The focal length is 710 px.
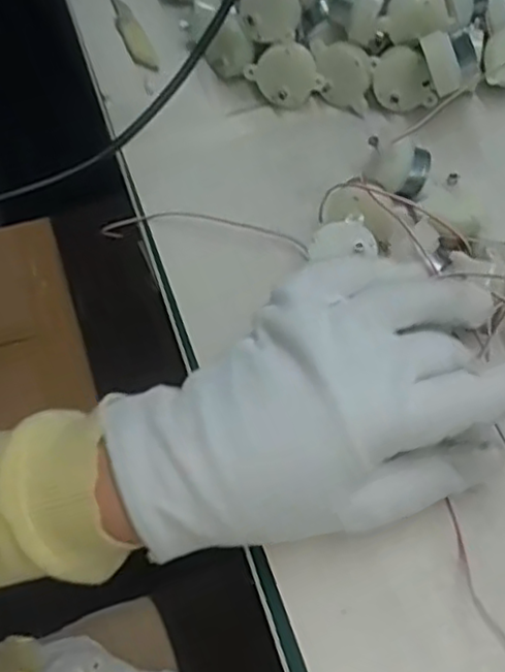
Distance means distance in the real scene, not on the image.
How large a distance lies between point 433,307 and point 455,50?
171mm

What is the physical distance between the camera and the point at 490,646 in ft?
0.83

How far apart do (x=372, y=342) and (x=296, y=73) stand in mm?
205

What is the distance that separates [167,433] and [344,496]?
0.07 metres

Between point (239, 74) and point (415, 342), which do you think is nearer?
point (415, 342)

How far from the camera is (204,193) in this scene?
0.41 metres

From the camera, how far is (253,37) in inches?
15.91

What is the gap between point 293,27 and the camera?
1.305 ft

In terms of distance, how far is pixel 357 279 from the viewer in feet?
0.94

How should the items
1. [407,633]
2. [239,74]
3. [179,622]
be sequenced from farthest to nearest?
[179,622]
[239,74]
[407,633]

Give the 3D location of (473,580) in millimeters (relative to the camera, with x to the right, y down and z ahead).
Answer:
(87, 96, 264)

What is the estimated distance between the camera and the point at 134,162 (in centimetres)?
40.6

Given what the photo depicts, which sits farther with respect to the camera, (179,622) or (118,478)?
(179,622)

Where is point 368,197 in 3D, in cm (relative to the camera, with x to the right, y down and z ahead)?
(5.6, -6.5, 33.3)

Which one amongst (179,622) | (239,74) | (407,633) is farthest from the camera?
(179,622)

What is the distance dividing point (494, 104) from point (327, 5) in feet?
0.36

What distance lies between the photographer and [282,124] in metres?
0.41

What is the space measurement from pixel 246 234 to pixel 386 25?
0.14 meters

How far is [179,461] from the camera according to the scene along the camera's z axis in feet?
0.82

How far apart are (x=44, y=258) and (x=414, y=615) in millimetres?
582

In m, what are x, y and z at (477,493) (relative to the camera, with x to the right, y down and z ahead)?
(0.092, 0.065, 0.276)

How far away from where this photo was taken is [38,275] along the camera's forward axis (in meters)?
0.76

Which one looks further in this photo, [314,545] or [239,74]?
[239,74]
